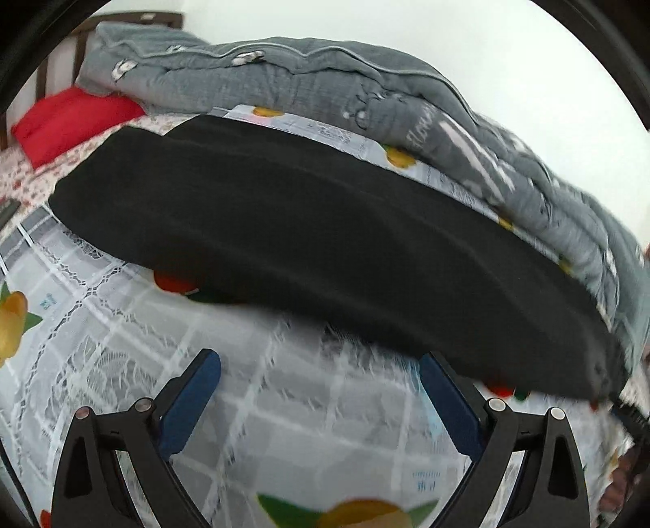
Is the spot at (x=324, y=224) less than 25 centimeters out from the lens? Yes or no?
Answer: yes
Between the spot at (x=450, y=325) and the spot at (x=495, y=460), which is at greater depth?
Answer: spot at (x=450, y=325)
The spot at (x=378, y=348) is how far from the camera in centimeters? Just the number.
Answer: 14
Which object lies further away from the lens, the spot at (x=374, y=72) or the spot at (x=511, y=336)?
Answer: spot at (x=374, y=72)
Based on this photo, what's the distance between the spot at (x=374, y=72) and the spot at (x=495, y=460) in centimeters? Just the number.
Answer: 54
